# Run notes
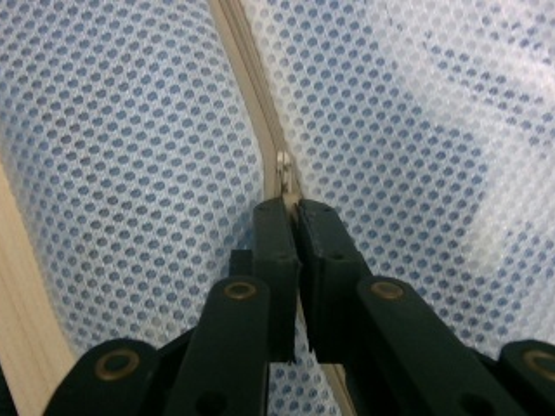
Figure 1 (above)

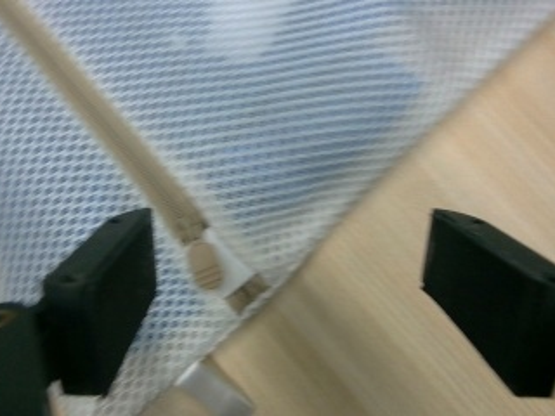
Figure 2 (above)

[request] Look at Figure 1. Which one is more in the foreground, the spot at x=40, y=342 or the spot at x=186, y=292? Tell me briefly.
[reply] The spot at x=186, y=292 is closer.
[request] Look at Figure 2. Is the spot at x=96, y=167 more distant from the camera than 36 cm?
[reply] No
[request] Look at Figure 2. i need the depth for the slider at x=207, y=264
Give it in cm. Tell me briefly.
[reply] Its depth is about 14.5 cm.
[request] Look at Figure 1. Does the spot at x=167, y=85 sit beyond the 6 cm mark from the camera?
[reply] Yes
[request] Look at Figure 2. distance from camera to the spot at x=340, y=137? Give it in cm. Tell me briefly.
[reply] Depth: 15.3 cm.
